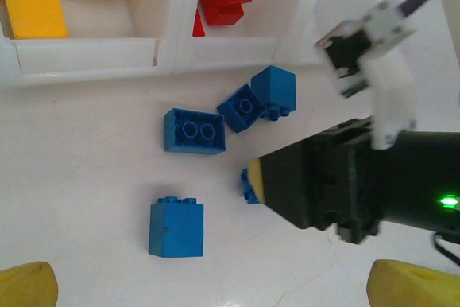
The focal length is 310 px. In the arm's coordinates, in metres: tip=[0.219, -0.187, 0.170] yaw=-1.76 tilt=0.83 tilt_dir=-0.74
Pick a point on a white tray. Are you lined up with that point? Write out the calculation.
White tray: at (87, 55)
Spot straight below the gripper: (104, 253)
Error right in the image ≈ -0.028 m
Error up in the image ≈ 0.129 m
Image right, in the arm's axes = (cos(yaw), sin(yaw)) = (cos(-1.76), sin(-1.76)) = (-0.188, -0.982)
Image up, in the arm's axes = (-sin(yaw), cos(yaw)) = (0.982, -0.188)
Move = error right * image right + error up * image up = -0.028 * (-0.188, -0.982) + 0.129 * (0.982, -0.188) = (0.132, 0.003) m
New position = tip + move = (0.219, -0.187) + (0.132, 0.003) = (0.351, -0.184) m
Distance to move = sqrt(0.132^2 + 0.003^2) = 0.132 m
Lined up (within 0.02 m)? 0.132 >= 0.02, so no
